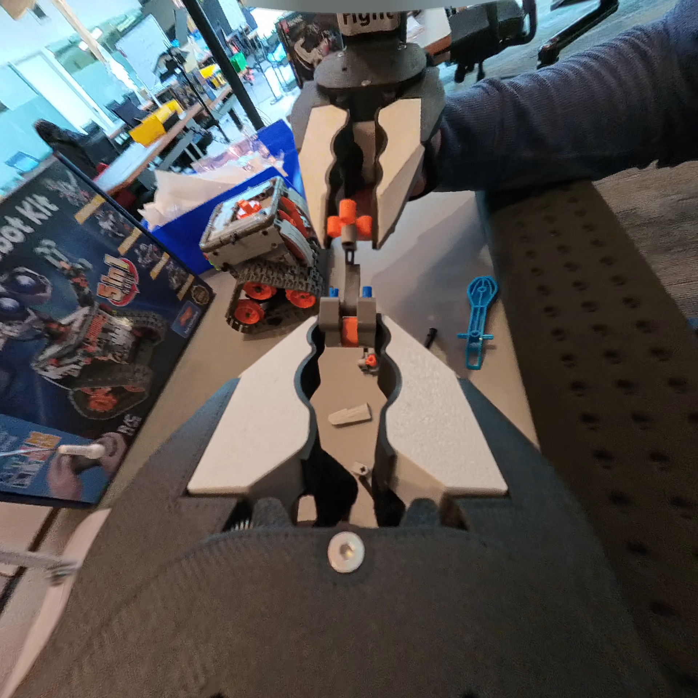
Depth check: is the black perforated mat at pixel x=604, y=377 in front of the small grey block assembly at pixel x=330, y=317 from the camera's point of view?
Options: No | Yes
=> No
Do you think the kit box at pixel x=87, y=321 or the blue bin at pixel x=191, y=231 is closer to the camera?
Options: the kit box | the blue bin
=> the kit box
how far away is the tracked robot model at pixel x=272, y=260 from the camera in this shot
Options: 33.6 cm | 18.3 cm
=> 33.6 cm
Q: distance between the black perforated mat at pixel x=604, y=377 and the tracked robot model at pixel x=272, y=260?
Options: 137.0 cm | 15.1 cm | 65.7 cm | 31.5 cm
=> 31.5 cm
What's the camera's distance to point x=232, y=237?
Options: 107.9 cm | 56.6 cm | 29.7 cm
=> 29.7 cm
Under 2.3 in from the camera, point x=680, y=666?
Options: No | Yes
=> No
